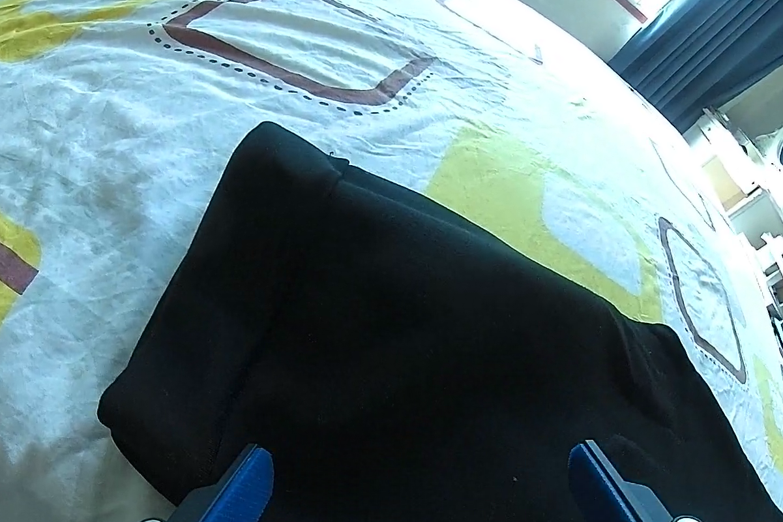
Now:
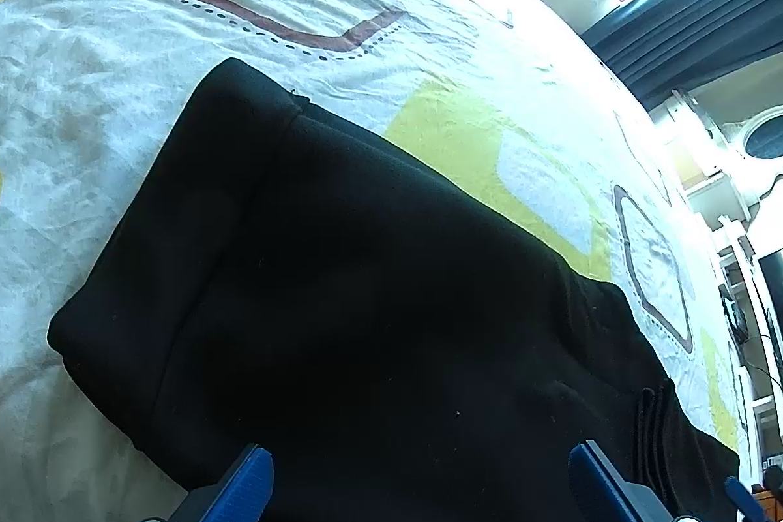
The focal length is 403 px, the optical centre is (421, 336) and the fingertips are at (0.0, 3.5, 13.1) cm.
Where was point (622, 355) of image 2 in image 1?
[681, 400]
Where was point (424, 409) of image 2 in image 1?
[478, 474]
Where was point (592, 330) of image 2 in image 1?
[653, 378]
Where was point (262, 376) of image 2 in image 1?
[313, 449]
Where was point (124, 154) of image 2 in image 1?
[163, 224]
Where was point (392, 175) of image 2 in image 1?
[436, 237]
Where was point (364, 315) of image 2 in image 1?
[415, 385]
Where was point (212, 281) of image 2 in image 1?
[260, 355]
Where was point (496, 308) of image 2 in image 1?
[549, 367]
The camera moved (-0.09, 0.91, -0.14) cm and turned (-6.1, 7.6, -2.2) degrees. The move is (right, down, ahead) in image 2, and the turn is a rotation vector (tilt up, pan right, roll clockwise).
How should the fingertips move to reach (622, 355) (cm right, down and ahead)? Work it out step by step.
Same point in image 1: (681, 400)
Lens distortion: too large to triangulate
Depth by eye: about 29.2 cm
Right of the camera: about 16.1 cm
Down from the camera: about 1.6 cm
Offset = (right, down, depth) - fingertips = (16.1, 1.6, 29.2) - (0.0, 3.5, 13.1) = (16.1, -1.9, 16.1) cm
Between the fingers? no
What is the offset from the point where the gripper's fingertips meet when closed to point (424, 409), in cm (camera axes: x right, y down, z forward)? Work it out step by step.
Same point in image 1: (478, 474)
Lens distortion: too large to triangulate
Depth by eye: about 15.2 cm
Right of the camera = (x - centre x) * depth / focal length = (424 - 421) * 15.2 / 403 = 0.1 cm
Down from the camera = (y - centre y) * depth / focal length = (409 - 336) * 15.2 / 403 = 2.8 cm
Offset = (right, down, depth) - fingertips = (0.1, 2.8, 15.2) - (0.0, 3.5, 13.1) = (0.1, -0.7, 2.1) cm
Between the fingers? no
